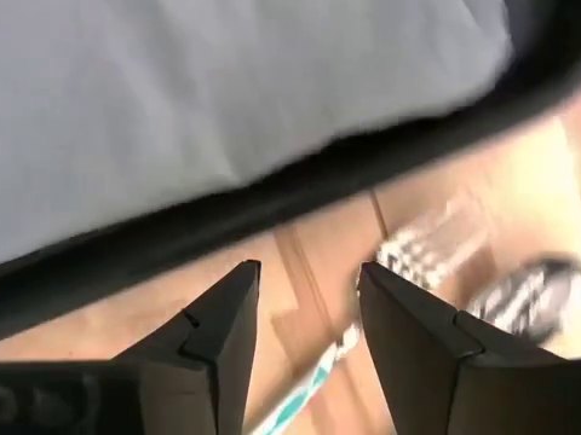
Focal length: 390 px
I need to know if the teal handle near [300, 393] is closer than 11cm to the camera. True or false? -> False
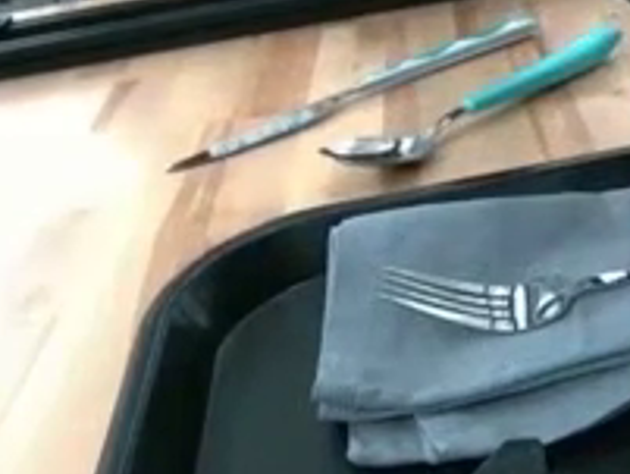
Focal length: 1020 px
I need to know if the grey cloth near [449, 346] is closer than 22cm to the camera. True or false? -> False
